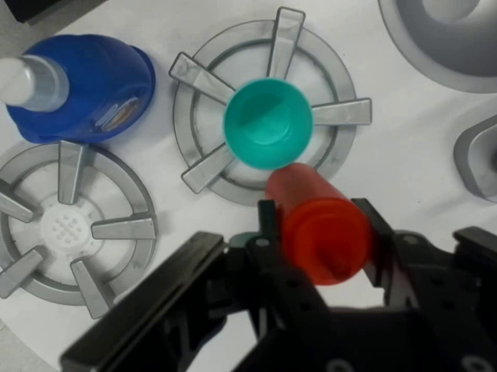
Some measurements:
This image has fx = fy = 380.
From the image, the width of the cup @ (267,120) is estimated at 4.7 cm.
From where the picture was taken, the cup @ (267,120) is about 20.9 cm away.
Comparing the grey burner @ (67,212) with the blue bottle @ (74,88), the nearer to the camera is the blue bottle.
